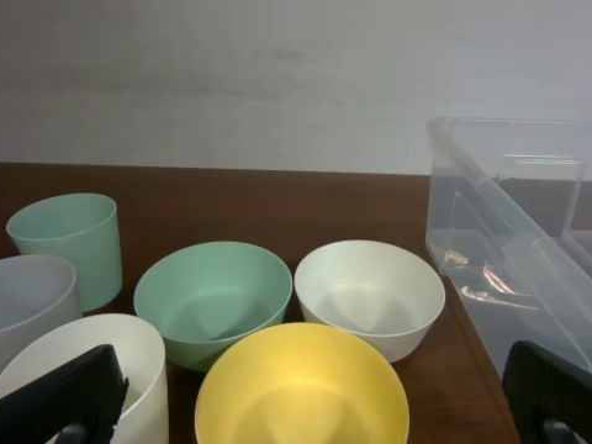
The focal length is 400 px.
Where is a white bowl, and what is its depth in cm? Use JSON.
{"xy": [370, 291], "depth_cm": 37.8}
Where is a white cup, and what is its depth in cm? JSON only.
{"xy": [9, 301], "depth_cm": 27.5}
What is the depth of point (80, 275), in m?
0.32
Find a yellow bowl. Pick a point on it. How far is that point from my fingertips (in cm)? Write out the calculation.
Where the fingertips would meet: pixel (314, 365), depth ≈ 9.5 cm
Yellow bowl: pixel (301, 387), depth ≈ 28.3 cm
Ahead = object depth − fingertip depth = 28.3 − 9.5 = 18.8 cm
Right of the fingertips ≈ -1.1 cm
Down from the fingertips ≈ 8.3 cm
Straight-line distance = √(ahead² + right² + down²) = √(18.8² + (-1.1)² + 8.3²) = 20.6 cm
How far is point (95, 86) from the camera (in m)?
0.56
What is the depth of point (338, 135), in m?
0.60
